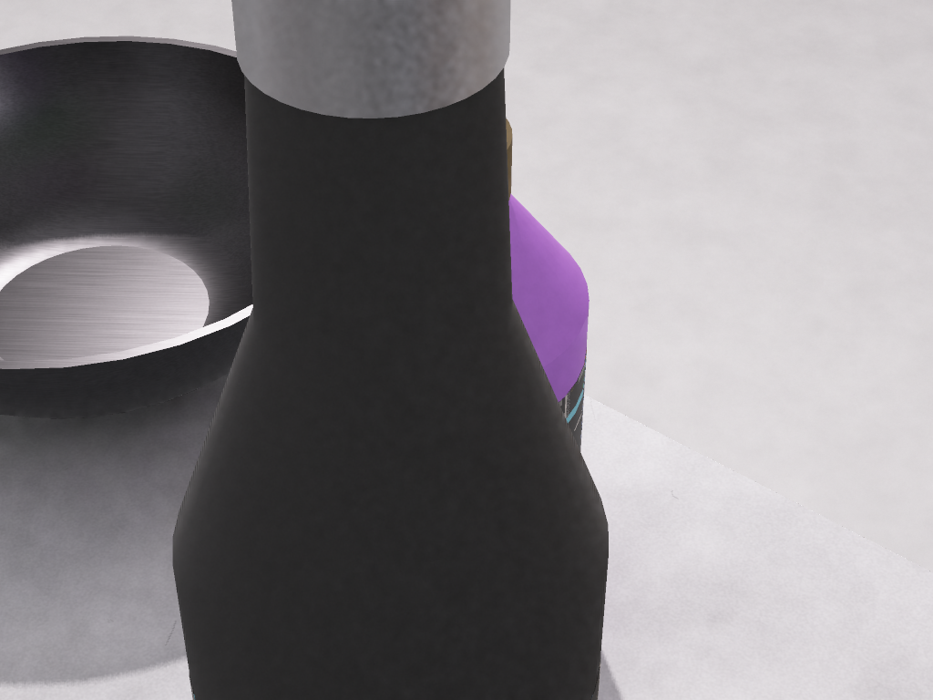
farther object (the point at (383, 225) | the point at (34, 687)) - the point at (34, 687)
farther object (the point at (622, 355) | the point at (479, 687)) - the point at (622, 355)
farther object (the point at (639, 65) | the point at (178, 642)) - the point at (639, 65)
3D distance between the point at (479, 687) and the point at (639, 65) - 1623 millimetres
